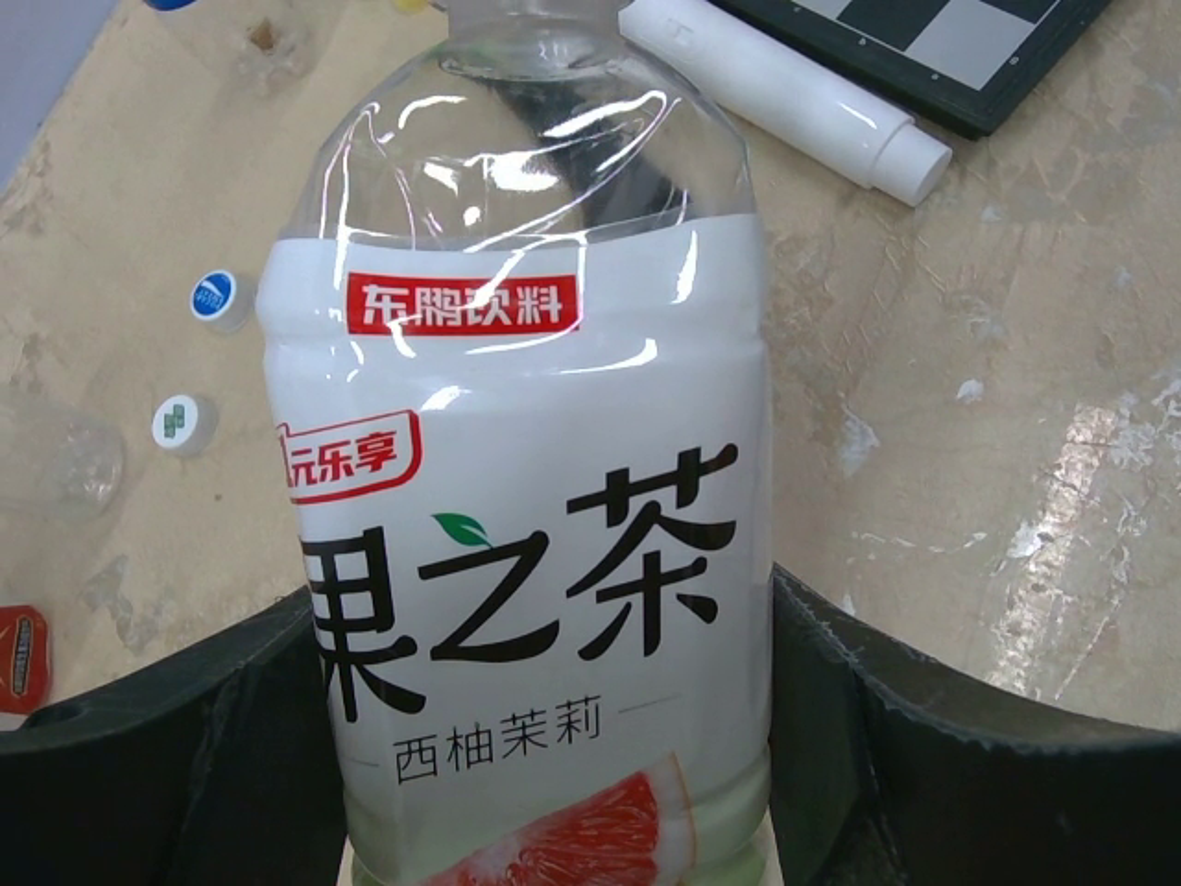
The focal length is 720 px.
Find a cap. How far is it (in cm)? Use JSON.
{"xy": [187, 419], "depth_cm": 36.2}
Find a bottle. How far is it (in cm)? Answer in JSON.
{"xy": [513, 281], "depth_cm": 8.3}
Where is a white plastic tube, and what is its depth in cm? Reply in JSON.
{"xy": [868, 139], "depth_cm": 28.3}
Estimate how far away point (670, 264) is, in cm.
8.4
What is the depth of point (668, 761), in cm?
9.8
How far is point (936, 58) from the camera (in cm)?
29.2
